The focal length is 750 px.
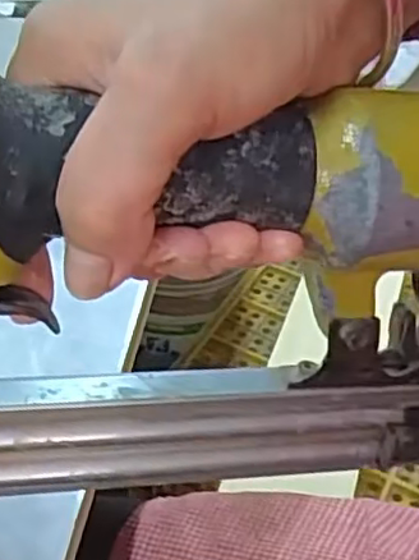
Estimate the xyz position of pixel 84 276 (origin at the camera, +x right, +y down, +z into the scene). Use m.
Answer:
(-0.030, -0.001, 0.180)

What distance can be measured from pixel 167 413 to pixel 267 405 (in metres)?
0.03

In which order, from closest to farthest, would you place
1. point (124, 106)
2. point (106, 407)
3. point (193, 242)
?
point (124, 106) → point (193, 242) → point (106, 407)

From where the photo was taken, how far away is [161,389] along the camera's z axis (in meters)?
0.24

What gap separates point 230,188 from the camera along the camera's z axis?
189mm

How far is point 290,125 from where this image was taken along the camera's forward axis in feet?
0.63

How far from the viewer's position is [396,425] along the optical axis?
264 millimetres

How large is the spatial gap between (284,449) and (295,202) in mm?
100

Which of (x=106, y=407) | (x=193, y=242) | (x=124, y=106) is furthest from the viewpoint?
(x=106, y=407)

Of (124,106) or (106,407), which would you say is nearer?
(124,106)

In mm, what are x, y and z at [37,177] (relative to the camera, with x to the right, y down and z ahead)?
(-41, -24, 176)

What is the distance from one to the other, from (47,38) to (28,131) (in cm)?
2.9

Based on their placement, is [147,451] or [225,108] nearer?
[225,108]

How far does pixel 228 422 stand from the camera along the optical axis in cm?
24.8

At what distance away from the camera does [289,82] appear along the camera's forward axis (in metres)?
0.18

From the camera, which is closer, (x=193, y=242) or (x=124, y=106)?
(x=124, y=106)

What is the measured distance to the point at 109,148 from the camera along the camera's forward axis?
0.532 feet

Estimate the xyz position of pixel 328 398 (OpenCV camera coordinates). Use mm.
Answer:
(39, 39, 257)

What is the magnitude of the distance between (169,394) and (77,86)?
104 millimetres

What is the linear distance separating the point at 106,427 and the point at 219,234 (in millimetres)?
79

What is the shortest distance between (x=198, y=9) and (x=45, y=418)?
0.13 m

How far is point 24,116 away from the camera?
17.3cm

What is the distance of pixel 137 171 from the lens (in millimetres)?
164
